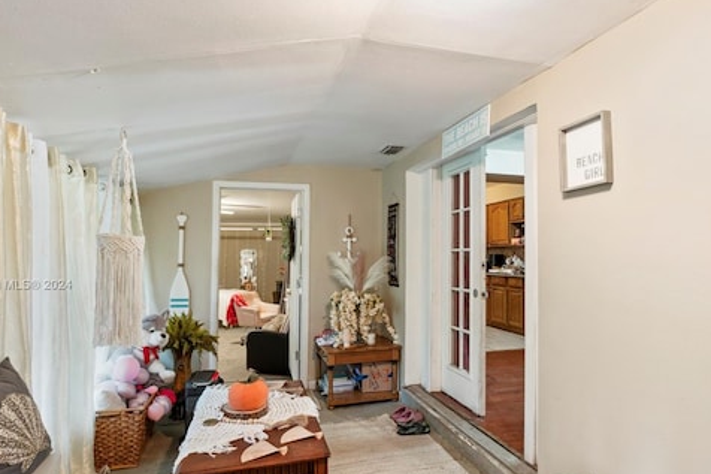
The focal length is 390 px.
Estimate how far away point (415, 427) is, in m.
2.908
